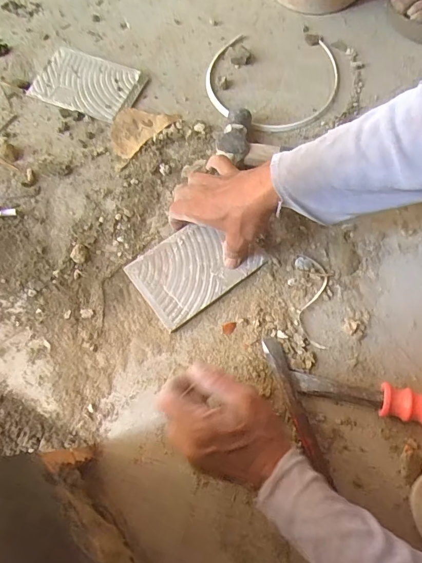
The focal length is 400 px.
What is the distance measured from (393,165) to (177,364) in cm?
29.1

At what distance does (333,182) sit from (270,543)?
34.5 centimetres

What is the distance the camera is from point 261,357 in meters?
0.446

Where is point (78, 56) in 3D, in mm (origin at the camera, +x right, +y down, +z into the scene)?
(-189, -321, 568)

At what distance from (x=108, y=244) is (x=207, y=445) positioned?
0.909 feet

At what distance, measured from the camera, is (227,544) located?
386mm

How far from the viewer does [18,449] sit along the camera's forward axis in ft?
1.344

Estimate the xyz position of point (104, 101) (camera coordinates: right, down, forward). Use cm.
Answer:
(-14.7, -25.0, 55.2)

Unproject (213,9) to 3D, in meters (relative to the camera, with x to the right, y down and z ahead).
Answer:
(0.004, -0.422, 0.617)

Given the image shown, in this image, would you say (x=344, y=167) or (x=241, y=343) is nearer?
(x=344, y=167)

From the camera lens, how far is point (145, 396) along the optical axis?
0.435m

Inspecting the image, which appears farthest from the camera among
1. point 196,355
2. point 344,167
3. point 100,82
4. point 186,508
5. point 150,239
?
point 100,82

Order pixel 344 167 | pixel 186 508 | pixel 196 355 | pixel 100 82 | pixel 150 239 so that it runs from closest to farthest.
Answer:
pixel 344 167 → pixel 186 508 → pixel 196 355 → pixel 150 239 → pixel 100 82

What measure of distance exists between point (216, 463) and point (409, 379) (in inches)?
9.50

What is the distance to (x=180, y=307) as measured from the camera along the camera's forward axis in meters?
0.459

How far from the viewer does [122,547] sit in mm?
364

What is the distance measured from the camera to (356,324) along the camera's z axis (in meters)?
0.449

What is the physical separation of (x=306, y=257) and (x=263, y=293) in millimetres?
69

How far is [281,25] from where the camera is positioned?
2.014 feet

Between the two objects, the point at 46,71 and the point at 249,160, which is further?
the point at 46,71

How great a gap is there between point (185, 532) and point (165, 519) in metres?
0.023

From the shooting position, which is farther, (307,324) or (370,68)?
(370,68)

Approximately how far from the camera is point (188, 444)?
12.95 inches
